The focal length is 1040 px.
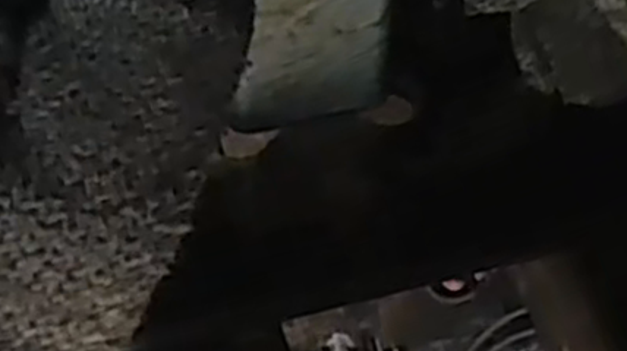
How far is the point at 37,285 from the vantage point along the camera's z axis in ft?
0.47

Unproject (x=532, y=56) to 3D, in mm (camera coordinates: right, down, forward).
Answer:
(43, -24, 205)

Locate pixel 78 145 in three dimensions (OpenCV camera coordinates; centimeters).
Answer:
(-3.2, -0.4, 14.1)

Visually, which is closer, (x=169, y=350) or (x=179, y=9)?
(x=179, y=9)

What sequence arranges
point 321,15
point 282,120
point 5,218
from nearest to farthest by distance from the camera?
point 5,218
point 321,15
point 282,120

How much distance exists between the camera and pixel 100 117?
142 mm

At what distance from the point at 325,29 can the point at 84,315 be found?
11.0cm

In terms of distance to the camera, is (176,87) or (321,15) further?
(321,15)

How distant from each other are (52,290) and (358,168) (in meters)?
0.12

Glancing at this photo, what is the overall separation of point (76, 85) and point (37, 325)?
0.110ft

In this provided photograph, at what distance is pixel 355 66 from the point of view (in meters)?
0.25

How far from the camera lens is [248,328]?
24.3 cm

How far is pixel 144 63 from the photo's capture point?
0.14 meters

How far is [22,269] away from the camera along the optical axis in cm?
14.0

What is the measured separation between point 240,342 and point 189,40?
11.0cm

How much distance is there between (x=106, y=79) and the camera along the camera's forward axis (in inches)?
5.64

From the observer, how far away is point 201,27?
14.8 centimetres

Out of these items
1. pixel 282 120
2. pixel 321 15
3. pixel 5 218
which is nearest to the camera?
pixel 5 218

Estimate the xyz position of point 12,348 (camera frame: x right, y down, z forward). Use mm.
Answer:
(-41, 24, 144)

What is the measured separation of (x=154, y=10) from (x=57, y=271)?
38mm

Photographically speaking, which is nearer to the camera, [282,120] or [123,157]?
[123,157]

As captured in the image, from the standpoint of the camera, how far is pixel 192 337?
24.0 centimetres
